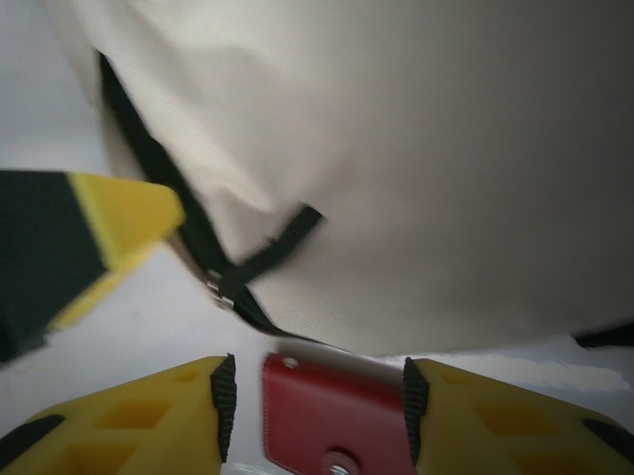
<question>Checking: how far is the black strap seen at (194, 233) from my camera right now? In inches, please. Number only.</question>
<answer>7.1</answer>
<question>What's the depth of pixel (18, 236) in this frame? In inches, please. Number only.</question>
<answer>4.7</answer>
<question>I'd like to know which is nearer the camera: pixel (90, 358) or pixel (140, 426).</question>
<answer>pixel (140, 426)</answer>
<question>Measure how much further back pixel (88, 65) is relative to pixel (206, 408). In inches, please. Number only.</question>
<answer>6.7</answer>
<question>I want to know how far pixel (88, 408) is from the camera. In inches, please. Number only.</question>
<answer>2.6</answer>
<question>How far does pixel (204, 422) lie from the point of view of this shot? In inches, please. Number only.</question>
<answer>3.0</answer>
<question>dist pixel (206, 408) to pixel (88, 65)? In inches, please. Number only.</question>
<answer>10.0</answer>
